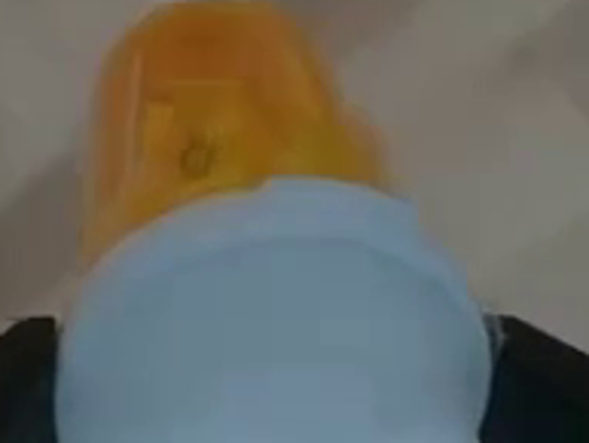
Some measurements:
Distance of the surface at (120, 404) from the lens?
Approx. 91mm.
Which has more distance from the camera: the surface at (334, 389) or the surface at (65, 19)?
The surface at (65, 19).
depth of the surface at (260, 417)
Approx. 94mm.
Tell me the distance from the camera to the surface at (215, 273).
Approx. 86mm.
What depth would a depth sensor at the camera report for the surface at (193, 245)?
Approx. 85mm.
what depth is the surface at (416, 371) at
Approx. 94mm.
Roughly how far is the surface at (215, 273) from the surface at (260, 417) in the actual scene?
Approx. 16mm.
